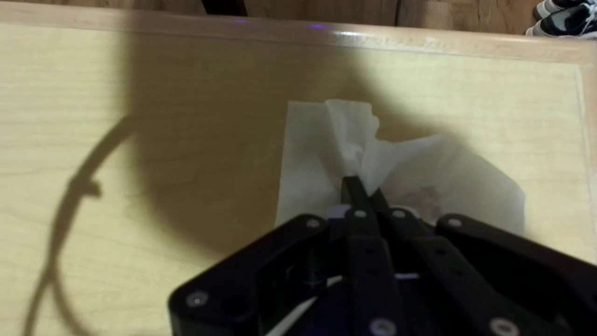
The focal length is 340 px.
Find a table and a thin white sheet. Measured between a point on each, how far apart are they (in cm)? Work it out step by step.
Table: pixel (70, 210), depth ≈ 18.4 cm
Thin white sheet: pixel (448, 177), depth ≈ 16.5 cm
Offset in the image plane ≈ 19.6 cm
Depth offset = 18.4 - 16.5 = 1.9 cm
Total distance = √(offset in the image plane² + depth offset²) = √(19.6² + 1.9²) = 19.7 cm
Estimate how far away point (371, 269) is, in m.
0.090
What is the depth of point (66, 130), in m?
0.197
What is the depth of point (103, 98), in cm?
20.2
